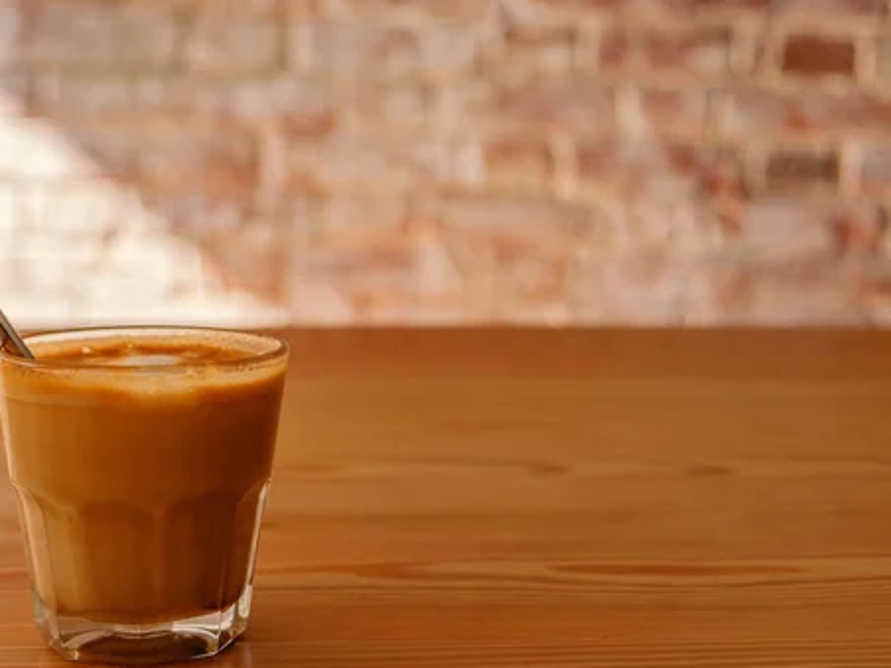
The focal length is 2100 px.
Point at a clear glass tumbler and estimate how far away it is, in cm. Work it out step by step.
Position in the image: (142, 485)
Edges: (138, 663), (146, 328)
Apparent size = sqrt((146 - 138)**2 + (663 - 328)**2) = 335 px
Real size ~ 9.3 cm
Distance from the camera = focal length * real size / apparent size = 2100 * 9.3 / 335 = 58.3 cm
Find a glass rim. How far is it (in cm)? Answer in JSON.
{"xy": [140, 328], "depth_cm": 62.5}
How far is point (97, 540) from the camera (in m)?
0.579
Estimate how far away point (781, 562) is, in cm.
65.8
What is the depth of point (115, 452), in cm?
57.1
